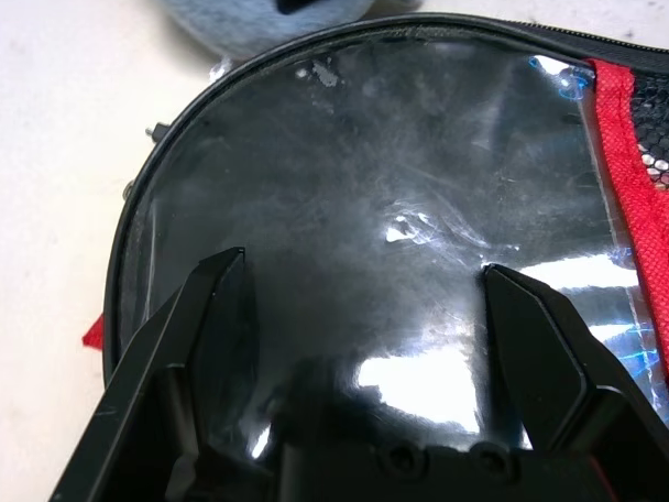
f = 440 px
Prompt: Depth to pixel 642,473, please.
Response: 0.071 metres

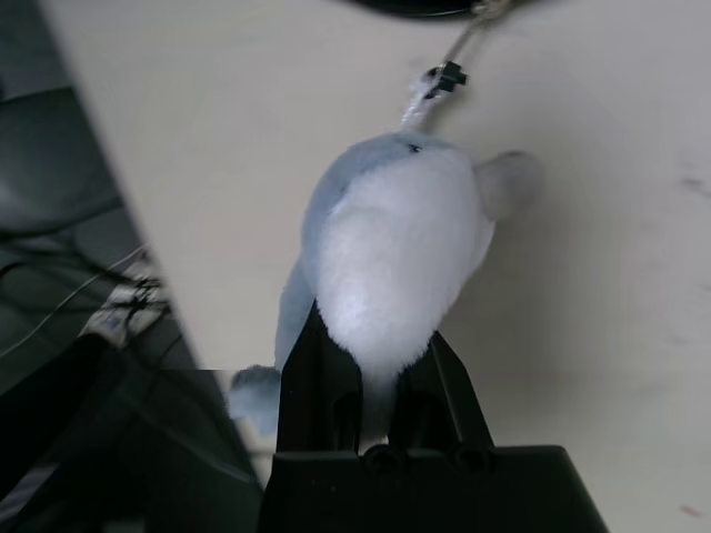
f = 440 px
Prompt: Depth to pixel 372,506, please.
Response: 0.058 metres

